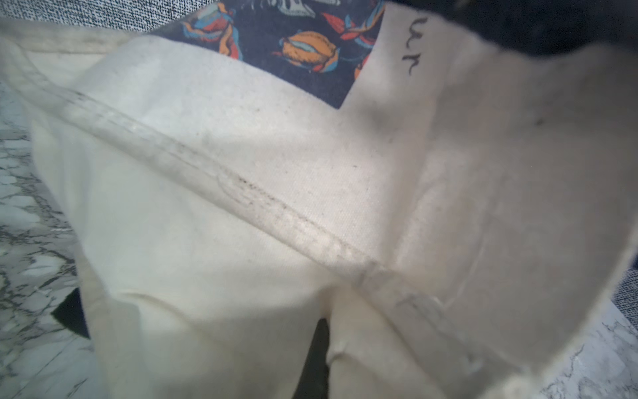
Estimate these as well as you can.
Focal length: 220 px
Prompt: How far away from the viewer does the surface at (333, 54) sit? Answer in centimetres. No need to be exact. Leave out the unit.
Response: 9

Prompt: Estimate depth: the surface at (191, 69). Answer in centimetres. No need to be exact. Leave out the unit.
Response: 9

Prompt: What's the z-distance of the surface at (236, 183) from the camera? Answer in centimetres. No need to be exact. Leave out the unit.
Response: 8

Prompt: Please tell me the depth of the surface at (354, 46) as seen from the camera. Answer in centimetres. No need to be exact. Leave out the unit.
Response: 9

Prompt: From this vantage point, how far off is the surface at (263, 242)? Answer in centimetres. No need to be exact. Leave out the unit.
Response: 8

Prompt: From this vantage point, how far off is the surface at (286, 183)? Answer in centimetres. No need to be exact. Leave out the unit.
Response: 8

